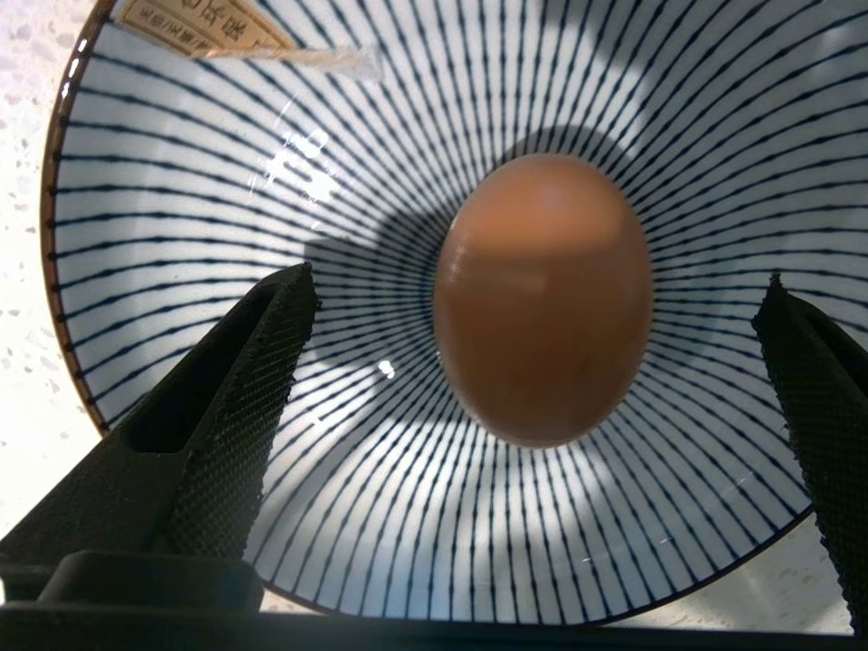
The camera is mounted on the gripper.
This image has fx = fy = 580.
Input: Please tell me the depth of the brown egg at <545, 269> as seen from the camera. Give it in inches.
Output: about 4.0 in
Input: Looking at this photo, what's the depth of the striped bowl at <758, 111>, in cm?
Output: about 12.5 cm
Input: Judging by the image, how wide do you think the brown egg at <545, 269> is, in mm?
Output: about 41 mm
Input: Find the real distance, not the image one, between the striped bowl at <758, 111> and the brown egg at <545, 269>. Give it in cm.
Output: about 6.5 cm
